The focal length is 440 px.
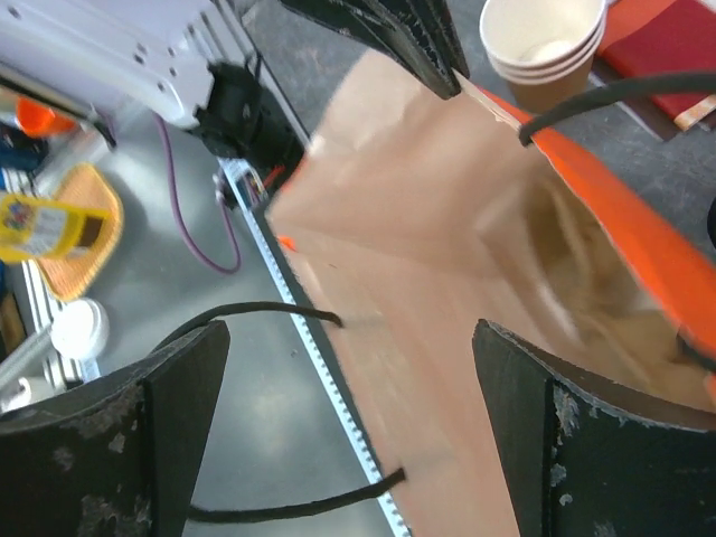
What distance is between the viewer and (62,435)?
2.59 inches

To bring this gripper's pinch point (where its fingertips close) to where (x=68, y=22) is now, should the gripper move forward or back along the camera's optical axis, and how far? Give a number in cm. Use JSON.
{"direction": "forward", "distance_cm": 19.7}

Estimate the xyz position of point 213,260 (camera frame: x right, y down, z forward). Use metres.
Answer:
(-0.195, -0.013, 0.597)

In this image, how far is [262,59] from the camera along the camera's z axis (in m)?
0.613

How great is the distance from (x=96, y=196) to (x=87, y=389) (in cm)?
71.8

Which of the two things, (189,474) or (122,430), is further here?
(189,474)

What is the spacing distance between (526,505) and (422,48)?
13.9cm

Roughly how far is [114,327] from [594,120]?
0.686 m

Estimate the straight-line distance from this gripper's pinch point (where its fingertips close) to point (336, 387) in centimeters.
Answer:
34.8

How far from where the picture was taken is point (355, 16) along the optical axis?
15.3 cm

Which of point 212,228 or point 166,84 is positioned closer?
point 166,84

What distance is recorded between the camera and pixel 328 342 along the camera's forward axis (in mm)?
491

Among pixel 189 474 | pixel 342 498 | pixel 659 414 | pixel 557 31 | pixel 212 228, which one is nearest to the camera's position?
pixel 659 414

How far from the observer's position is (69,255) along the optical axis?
26.58 inches

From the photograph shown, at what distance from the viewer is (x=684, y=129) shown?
366 millimetres

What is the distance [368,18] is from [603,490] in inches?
5.87

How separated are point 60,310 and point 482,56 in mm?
749

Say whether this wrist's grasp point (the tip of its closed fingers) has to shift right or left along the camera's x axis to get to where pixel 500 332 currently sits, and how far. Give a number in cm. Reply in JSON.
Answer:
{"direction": "right", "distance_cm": 4.4}

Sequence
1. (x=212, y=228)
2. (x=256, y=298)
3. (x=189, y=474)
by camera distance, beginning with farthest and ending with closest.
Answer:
(x=212, y=228), (x=256, y=298), (x=189, y=474)

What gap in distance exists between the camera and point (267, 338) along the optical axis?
1.745ft

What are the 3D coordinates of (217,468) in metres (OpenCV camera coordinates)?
(-0.170, 0.244, 0.534)

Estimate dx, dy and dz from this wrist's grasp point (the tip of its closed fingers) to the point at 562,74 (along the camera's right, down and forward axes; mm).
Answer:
(162, -172, 188)

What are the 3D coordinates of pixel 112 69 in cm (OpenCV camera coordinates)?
(-21.2, -17.3, 37.6)

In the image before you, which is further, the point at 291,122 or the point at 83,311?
the point at 83,311

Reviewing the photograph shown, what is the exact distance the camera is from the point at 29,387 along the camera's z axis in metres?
0.681

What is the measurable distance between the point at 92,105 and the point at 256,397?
1.854 ft

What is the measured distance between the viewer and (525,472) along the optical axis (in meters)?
0.107
